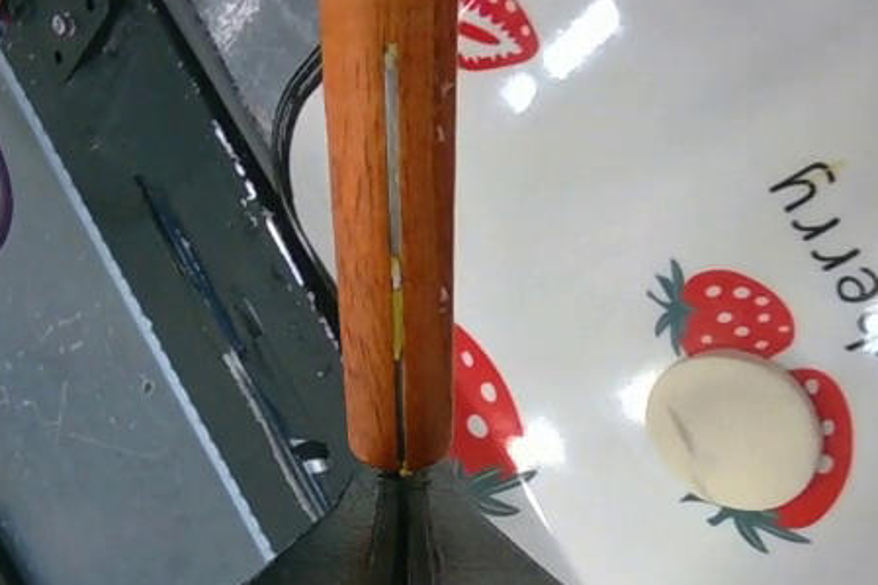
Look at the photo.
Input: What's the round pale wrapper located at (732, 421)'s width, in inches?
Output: About 2.1 in across.
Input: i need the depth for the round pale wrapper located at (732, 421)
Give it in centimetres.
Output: Depth: 26.2 cm.
